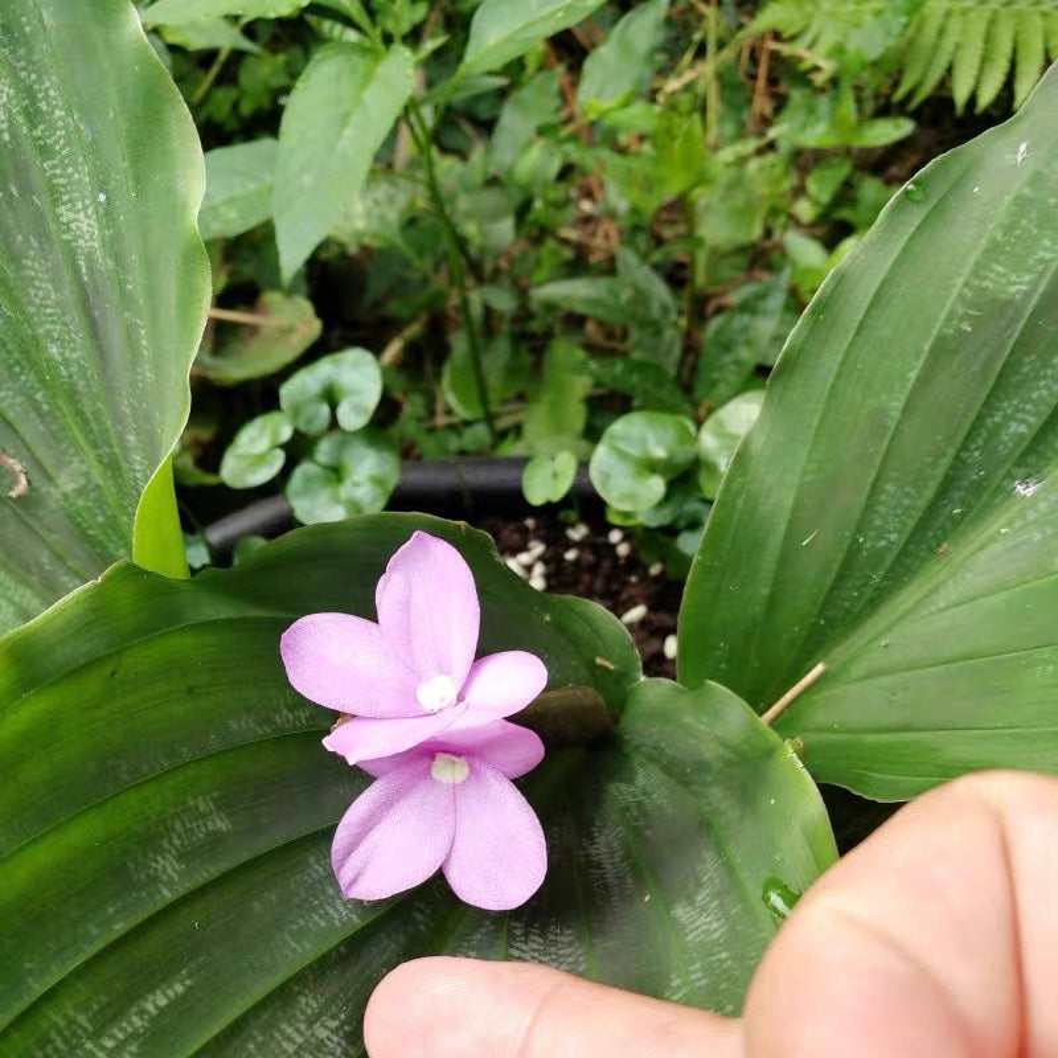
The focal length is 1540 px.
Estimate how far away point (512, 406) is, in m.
0.456
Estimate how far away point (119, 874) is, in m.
0.272
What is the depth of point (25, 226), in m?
0.309
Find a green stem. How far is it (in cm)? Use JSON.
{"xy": [452, 263], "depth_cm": 39.3}
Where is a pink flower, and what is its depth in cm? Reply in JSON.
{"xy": [407, 659], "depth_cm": 28.2}
